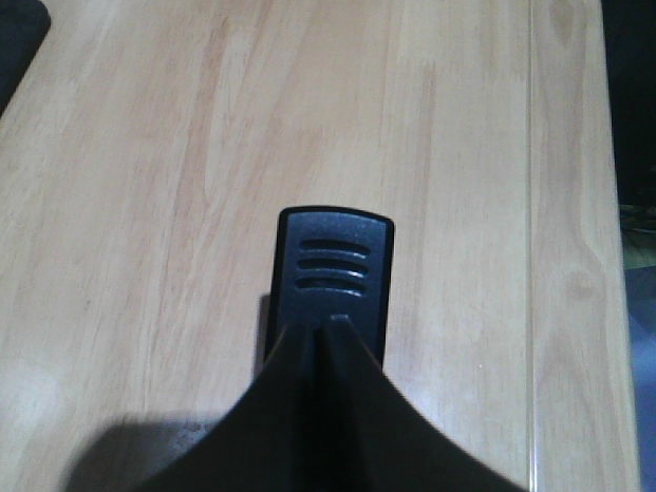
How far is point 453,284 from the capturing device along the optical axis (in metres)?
0.23

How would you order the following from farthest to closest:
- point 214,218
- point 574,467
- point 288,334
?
point 214,218 → point 574,467 → point 288,334

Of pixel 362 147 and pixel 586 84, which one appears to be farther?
pixel 586 84

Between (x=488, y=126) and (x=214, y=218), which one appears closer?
(x=214, y=218)

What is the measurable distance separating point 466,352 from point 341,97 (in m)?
0.14

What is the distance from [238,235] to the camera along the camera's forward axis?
0.23 m

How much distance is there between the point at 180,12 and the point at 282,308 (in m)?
0.22

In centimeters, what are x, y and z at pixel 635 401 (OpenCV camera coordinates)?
(12.2, 6.2, 21.5)

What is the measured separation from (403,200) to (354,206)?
0.02m

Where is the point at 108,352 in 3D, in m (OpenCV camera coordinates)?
(-0.088, 0.043, 0.210)

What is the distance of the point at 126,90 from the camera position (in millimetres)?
260

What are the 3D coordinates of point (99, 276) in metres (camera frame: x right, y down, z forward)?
(-0.098, 0.013, 0.222)

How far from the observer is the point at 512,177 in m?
0.25

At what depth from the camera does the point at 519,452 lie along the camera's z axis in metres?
0.20

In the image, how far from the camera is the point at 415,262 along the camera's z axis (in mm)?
229

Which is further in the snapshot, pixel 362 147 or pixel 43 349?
pixel 362 147

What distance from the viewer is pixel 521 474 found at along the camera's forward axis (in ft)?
0.65

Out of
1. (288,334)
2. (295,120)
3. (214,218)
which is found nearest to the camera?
(288,334)

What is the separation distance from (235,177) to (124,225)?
0.176 ft

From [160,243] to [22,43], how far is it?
0.456ft

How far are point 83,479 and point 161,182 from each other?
125 mm

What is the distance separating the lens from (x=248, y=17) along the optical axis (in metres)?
0.28

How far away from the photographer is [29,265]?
22.4cm
